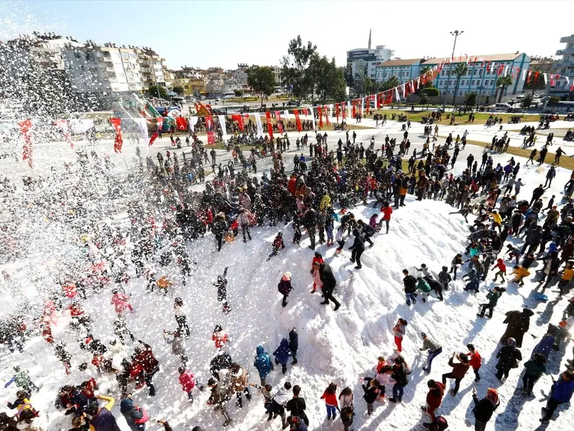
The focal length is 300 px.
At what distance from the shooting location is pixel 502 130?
35.9 meters

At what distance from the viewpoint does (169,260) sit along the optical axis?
1241 centimetres

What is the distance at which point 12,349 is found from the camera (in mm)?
9837

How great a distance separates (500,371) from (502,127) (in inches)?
1569

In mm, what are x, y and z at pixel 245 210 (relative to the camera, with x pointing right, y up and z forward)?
(-1658, 224, 12302)

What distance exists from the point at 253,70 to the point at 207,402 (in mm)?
73749

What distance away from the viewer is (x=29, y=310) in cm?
1131

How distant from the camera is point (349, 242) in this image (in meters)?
11.2

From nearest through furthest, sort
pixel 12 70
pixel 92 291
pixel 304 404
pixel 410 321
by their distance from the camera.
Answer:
pixel 304 404
pixel 410 321
pixel 92 291
pixel 12 70

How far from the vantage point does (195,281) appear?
37.8 ft

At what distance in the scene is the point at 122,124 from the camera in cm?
4265

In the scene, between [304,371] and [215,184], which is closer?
[304,371]

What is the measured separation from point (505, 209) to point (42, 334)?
19388 mm

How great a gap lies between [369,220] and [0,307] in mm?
14428

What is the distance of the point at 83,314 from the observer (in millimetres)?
10242

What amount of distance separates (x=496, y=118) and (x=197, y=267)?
1812 inches

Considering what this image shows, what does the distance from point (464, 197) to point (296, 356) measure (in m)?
11.7

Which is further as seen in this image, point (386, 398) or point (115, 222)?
point (115, 222)

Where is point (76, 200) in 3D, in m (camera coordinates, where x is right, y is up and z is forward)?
(-12.79, 0.89, 18.69)

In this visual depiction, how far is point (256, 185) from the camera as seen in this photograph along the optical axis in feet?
49.2

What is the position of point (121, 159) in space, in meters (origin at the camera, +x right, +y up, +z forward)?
(-16.01, 5.47, 29.74)

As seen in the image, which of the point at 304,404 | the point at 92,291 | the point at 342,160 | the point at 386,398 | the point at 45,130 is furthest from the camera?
the point at 45,130

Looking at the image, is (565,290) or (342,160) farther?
(342,160)
